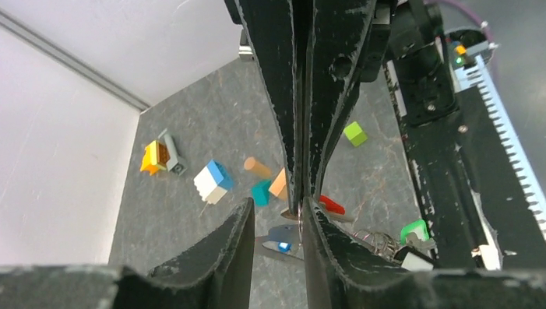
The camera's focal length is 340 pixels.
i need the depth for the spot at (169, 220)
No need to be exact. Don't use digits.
Seven hundred twenty-three millimetres.
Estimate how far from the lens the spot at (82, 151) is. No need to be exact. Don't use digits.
Eight hundred fifty-one millimetres.
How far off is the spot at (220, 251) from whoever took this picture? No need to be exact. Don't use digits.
Eighty-seven millimetres.
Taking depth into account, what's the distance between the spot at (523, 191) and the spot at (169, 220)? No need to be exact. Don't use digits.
Six hundred twenty-five millimetres.
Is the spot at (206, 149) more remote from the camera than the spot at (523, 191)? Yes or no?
Yes.
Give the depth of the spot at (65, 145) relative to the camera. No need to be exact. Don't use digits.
Eight hundred twenty millimetres.
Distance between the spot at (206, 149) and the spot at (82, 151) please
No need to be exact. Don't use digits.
Three hundred forty-two millimetres.
